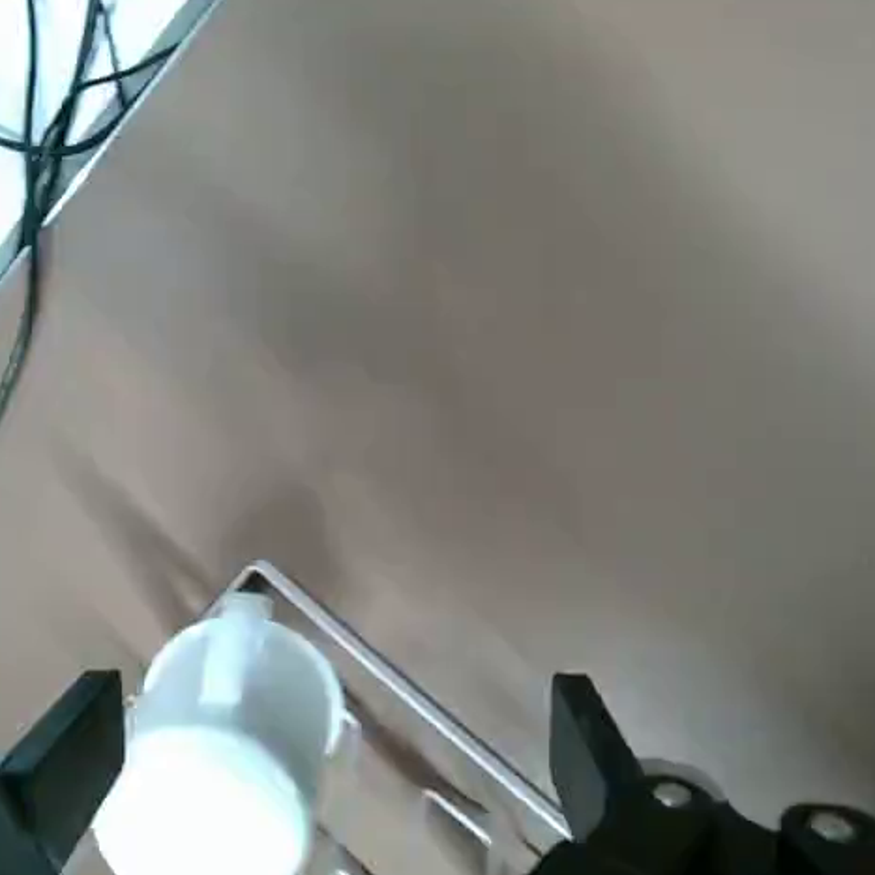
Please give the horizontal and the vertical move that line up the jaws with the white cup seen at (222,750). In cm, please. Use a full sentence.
The lateral and vertical move bringing the gripper in line with the white cup seen at (222,750) is 3.9 cm to the left and 4.4 cm down.
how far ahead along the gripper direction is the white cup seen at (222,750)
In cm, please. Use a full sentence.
Ignoring sideways offset, the white cup seen at (222,750) is ahead of the fingertips along the gripper's axis by 4.9 cm.
